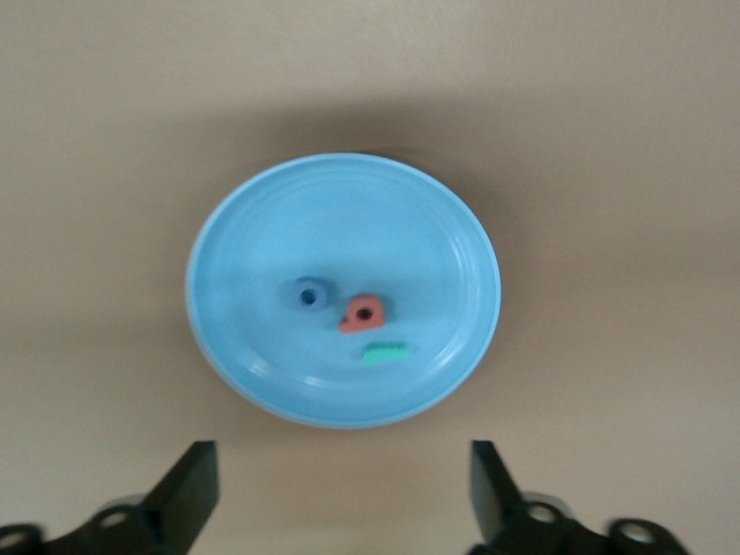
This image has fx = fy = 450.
From the camera, how far is point (95, 37)? (Unit: centimetres) Answer in a sentence. Answer: The camera is 23.8 cm from point (95, 37).
How far into the scene is point (567, 105), counting from the camera? (Unit: centimetres) Tell me briefly. Answer: Roughly 26.0 cm from the viewpoint.
What's the camera's distance to point (82, 396)? (Unit: centimetres) Tell me briefly. Answer: Looks like 34.3 cm.
